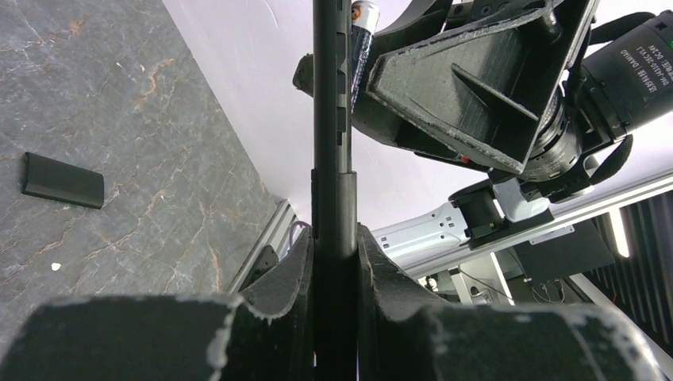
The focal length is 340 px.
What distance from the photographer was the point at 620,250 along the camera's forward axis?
3274mm

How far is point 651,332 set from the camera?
3265mm

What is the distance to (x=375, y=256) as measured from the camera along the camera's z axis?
109 mm

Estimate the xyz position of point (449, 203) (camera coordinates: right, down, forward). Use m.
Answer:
(0.165, 0.020, 0.522)

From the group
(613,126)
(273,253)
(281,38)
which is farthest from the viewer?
(281,38)

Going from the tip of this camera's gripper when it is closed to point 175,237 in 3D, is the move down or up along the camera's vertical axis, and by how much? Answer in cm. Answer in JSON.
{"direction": "down", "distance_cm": 3.8}

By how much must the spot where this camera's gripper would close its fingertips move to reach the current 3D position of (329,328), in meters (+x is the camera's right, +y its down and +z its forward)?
(-0.001, 0.020, -0.050)

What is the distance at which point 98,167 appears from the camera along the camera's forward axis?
0.350 meters

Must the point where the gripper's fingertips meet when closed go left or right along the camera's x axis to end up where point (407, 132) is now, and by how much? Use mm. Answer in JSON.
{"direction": "right", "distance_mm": 39}

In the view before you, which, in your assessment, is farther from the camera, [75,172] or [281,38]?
[281,38]

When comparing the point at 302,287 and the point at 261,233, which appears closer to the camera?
the point at 302,287

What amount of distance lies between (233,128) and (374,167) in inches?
12.46

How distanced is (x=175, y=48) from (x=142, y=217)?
1.215 feet

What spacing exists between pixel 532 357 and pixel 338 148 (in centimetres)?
7.5

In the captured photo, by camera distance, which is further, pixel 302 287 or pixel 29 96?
pixel 29 96

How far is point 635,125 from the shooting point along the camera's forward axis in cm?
20.2

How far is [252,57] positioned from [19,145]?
48.8cm

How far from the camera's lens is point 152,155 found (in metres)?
0.436

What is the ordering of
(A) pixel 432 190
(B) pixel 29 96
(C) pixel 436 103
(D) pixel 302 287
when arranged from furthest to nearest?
1. (A) pixel 432 190
2. (B) pixel 29 96
3. (C) pixel 436 103
4. (D) pixel 302 287

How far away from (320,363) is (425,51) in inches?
4.10

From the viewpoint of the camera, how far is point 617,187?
0.775m

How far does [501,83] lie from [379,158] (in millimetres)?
617

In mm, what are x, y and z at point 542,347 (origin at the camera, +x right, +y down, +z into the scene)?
(19, 15, 32)

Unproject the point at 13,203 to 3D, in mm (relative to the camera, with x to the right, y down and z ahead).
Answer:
(-256, 10, 263)

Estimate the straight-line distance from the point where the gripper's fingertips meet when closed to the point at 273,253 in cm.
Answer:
49.8

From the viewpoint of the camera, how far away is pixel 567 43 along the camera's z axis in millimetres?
143

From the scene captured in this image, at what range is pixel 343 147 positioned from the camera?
9.9cm
